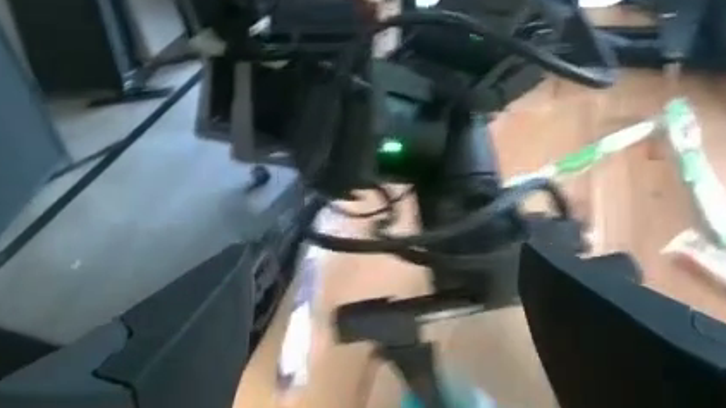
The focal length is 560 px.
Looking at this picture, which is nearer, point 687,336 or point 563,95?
point 687,336

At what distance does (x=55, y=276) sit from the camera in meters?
1.721

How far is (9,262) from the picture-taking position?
5.927ft

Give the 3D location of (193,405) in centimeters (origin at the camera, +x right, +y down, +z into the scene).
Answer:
(-2.2, 2.6, 7.4)

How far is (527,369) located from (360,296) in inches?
5.21

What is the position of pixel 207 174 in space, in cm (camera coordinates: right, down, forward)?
(-57.7, -11.0, 204.5)

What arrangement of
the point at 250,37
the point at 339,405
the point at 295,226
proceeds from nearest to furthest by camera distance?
the point at 339,405, the point at 295,226, the point at 250,37

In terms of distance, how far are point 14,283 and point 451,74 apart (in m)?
1.835

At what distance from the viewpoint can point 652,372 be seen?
0.071 m

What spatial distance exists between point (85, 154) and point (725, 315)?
238.3 centimetres

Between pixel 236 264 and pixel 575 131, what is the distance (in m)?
0.538

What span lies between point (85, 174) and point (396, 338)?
216.7cm

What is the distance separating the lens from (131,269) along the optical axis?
5.560 ft

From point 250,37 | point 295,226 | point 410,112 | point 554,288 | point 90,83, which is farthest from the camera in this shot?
point 90,83

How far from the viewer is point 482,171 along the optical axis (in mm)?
324

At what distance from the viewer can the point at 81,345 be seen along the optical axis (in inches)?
2.61

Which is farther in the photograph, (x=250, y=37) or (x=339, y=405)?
(x=250, y=37)

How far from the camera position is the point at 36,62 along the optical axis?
2.673 m

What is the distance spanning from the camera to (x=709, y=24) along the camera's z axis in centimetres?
61.1

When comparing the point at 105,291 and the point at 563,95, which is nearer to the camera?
the point at 563,95

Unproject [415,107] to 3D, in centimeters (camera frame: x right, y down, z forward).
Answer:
(2.9, -5.4, 30.8)

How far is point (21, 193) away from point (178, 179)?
58.3 cm

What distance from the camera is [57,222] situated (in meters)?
1.935
